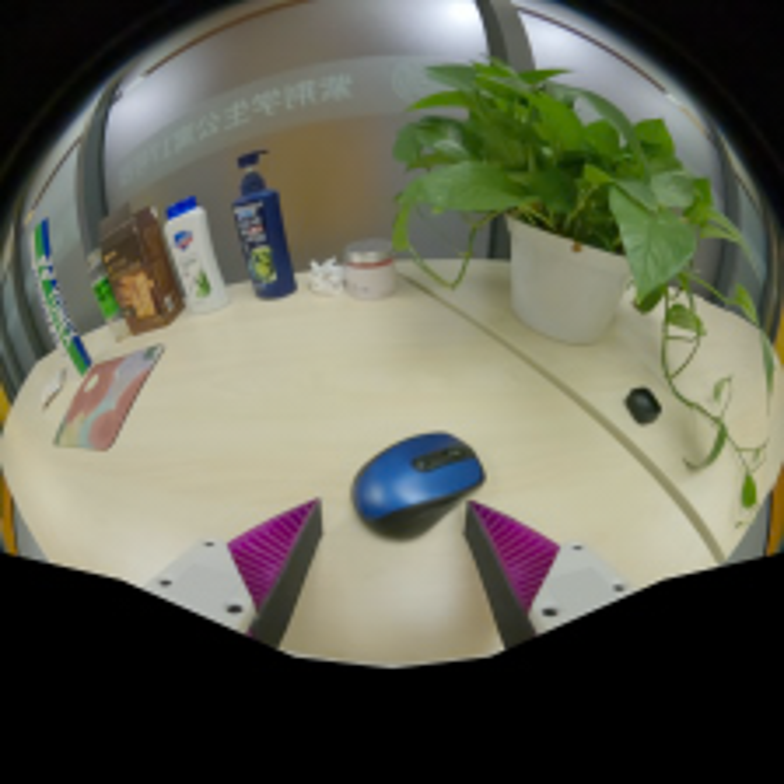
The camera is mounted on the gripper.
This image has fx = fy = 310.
Would shoving the potted plant leftward bring it closer to the middle of the picture? -> yes
If the image were cropped to keep only x < width / 2, would the part of the brown box at (141, 295) be cut out? -> no
A curtain drawn across the picture starting from the left side would cover which first, the potted plant or the dark blue bottle at (257, 215)? -> the dark blue bottle
